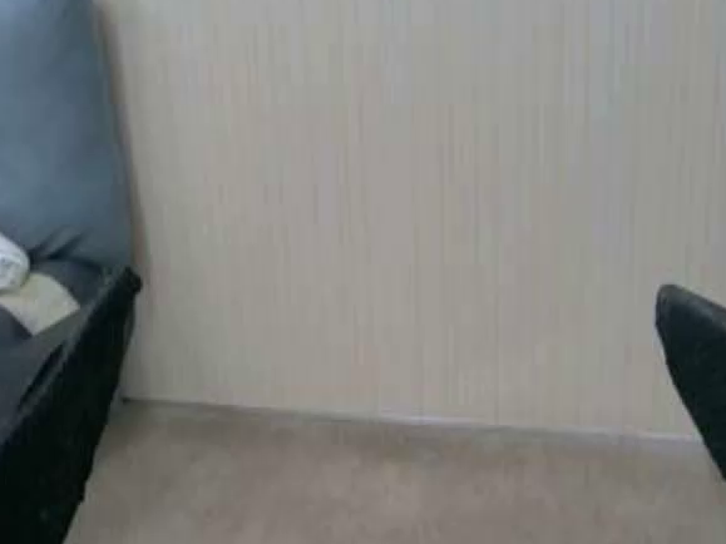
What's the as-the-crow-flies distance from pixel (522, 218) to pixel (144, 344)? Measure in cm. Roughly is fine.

79 cm.

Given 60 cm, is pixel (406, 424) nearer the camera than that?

Nope.

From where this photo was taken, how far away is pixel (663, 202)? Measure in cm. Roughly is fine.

98 cm.

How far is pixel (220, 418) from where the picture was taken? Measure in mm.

1229 mm.

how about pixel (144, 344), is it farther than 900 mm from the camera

Yep.

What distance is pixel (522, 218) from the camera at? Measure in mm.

1036 mm.

